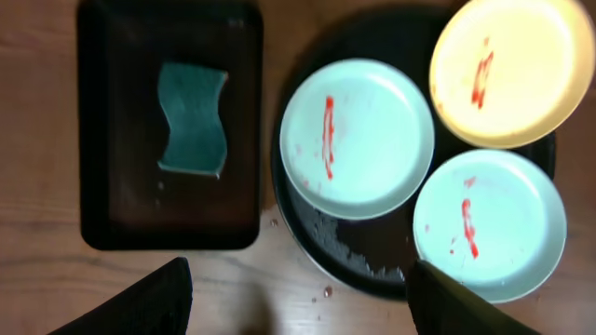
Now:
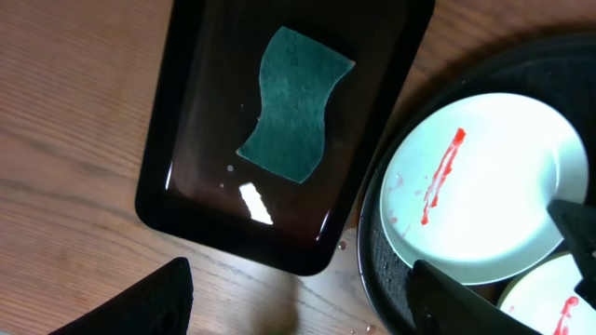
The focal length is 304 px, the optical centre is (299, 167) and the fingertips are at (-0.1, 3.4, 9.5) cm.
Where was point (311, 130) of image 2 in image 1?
[211, 129]
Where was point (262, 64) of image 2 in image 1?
[159, 94]
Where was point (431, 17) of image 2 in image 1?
[264, 30]
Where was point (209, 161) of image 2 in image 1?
[140, 184]
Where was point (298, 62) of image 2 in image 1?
[183, 83]
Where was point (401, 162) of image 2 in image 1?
[294, 134]
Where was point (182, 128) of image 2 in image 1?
[111, 164]
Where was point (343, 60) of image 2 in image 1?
[216, 72]
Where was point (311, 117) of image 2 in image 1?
[208, 120]
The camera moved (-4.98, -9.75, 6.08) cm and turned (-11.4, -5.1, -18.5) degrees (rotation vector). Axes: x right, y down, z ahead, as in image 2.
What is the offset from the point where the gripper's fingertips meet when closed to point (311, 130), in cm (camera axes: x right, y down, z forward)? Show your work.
Match in image 1: (211, 129)
Lens distortion: small
With the camera's turn undone = (211, 129) rotated by (11.4, 5.1, 18.5) degrees = (262, 44)
Disparity in y = 44 - 130 = -86 px
Pixels from centre = 44 - 167 = -123 px
Depth = (focal length × move down - pixels from centre × move ahead) / disparity = (304 × (-9.75) - (-123) × 6.08) / (-86) = (-2964 - (-747.84)) / (-86) = -2216.16 / (-86) = 25.8 cm
Right of the camera = (x - centre x) × depth / focal length = (311 - 299) × 25.8 / 304 = 1.0 cm
Down from the camera = (y - centre y) × depth / focal length = (130 - 167) × 25.8 / 304 = -3.1 cm
Offset = (right, down, depth) - fingertips = (1.0, -3.1, 25.8) - (-0.1, 3.4, 9.5) = (1.1, -6.5, 16.3) cm
Between the fingers? no
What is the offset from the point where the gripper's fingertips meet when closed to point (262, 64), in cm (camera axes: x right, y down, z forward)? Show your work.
Match in image 1: (159, 94)
Lens distortion: small
With the camera's turn undone = (159, 94) rotated by (11.4, 5.1, 18.5) degrees = (221, -9)
Disparity in y = -9 - 64 = -73 px
Pixels from centre = -9 - 167 = -176 px
Depth = (focal length × move down - pixels from centre × move ahead) / disparity = (304 × (-9.75) - (-176) × 6.08) / (-73) = (-2964 - (-1070.08)) / (-73) = -1893.92 / (-73) = 25.9 cm
Right of the camera = (x - centre x) × depth / focal length = (262 - 299) × 25.9 / 304 = -3.2 cm
Down from the camera = (y - centre y) × depth / focal length = (64 - 167) × 25.9 / 304 = -8.8 cm
Offset = (right, down, depth) - fingertips = (-3.2, -8.8, 25.9) - (-0.1, 3.4, 9.5) = (-3.1, -12.2, 16.4) cm
Between the fingers? no
